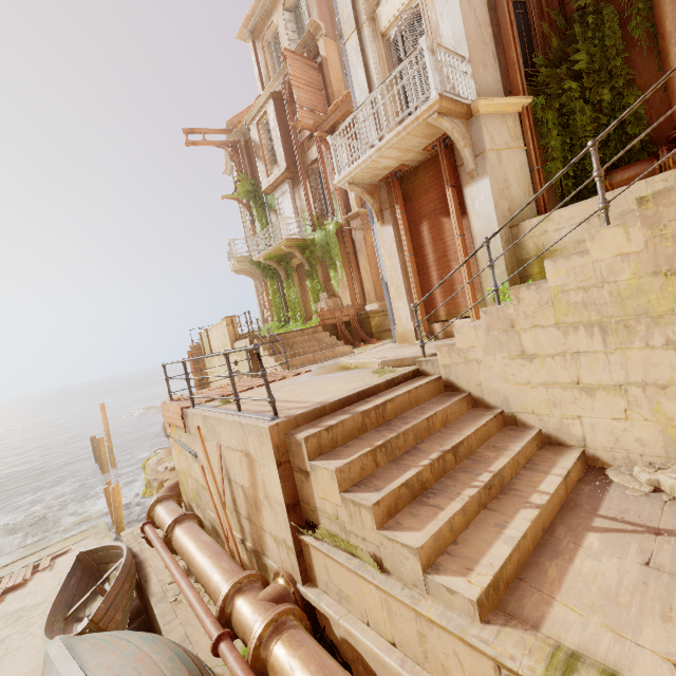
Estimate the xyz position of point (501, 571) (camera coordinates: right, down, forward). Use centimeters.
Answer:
(132, 190, 274)

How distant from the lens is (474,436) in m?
4.46

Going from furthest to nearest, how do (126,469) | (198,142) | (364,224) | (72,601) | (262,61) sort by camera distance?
(126,469)
(198,142)
(262,61)
(364,224)
(72,601)

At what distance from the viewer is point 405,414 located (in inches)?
194

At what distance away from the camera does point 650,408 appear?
3793 millimetres

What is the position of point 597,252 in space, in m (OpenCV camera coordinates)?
(2.99, -0.98, 3.89)

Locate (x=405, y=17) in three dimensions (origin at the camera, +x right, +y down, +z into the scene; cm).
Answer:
(156, -746, 787)

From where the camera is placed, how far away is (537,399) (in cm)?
467

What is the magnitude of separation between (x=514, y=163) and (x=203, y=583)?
30.3ft

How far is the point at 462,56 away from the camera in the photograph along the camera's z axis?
265 inches

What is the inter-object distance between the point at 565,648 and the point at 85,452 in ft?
158

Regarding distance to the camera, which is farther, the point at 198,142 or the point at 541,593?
the point at 198,142

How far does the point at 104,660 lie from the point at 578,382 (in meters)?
6.90

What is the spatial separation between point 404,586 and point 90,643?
4.81 m

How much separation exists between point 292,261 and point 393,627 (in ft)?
59.3

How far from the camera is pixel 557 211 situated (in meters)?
6.12

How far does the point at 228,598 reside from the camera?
429cm

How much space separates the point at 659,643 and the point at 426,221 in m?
8.02

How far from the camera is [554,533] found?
10.8ft

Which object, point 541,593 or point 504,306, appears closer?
point 541,593

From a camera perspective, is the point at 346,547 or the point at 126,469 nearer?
the point at 346,547

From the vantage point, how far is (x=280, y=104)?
17.8m

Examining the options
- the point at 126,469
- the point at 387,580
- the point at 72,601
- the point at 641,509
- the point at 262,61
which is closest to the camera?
the point at 387,580
